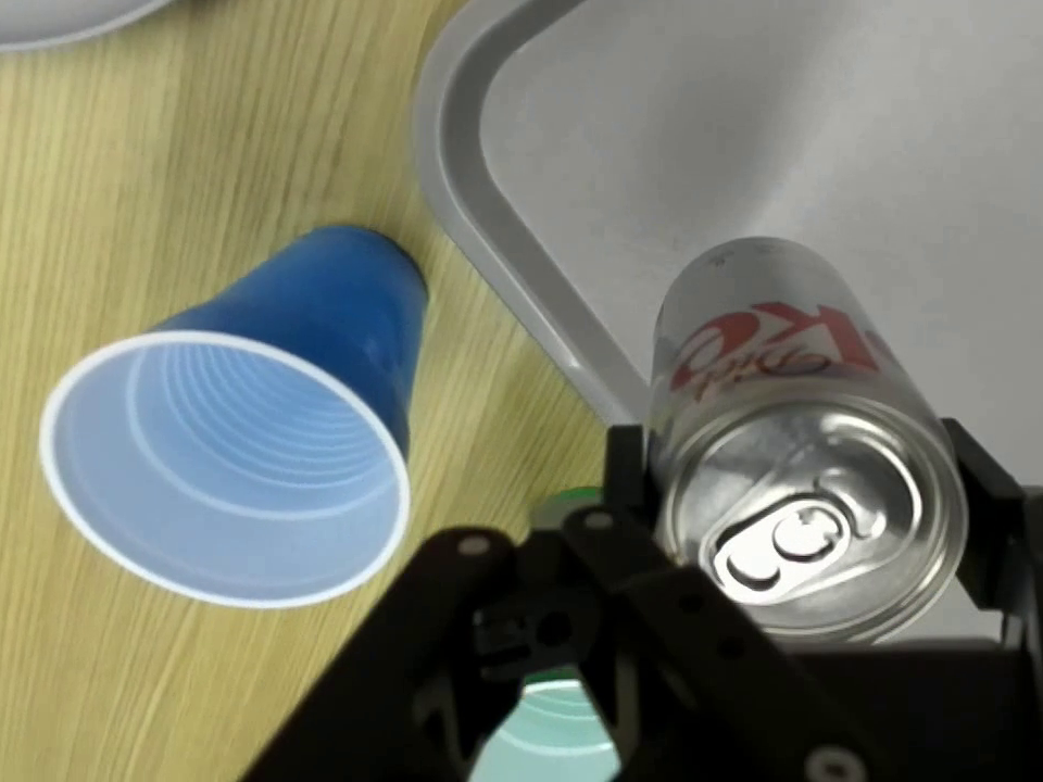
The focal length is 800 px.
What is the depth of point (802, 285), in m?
0.173
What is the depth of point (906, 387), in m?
0.139
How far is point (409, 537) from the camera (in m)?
0.379
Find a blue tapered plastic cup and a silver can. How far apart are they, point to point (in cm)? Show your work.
Blue tapered plastic cup: pixel (226, 421), depth: about 26.8 cm
Silver can: pixel (801, 457), depth: about 13.2 cm
Difference across the image: about 16.5 cm
Depth difference = 26.8 - 13.2 = 13.6 cm
Total distance = sqrt(difference across the image^2 + depth difference^2) = sqrt(16.5^2 + 13.6^2) = 21.4 cm
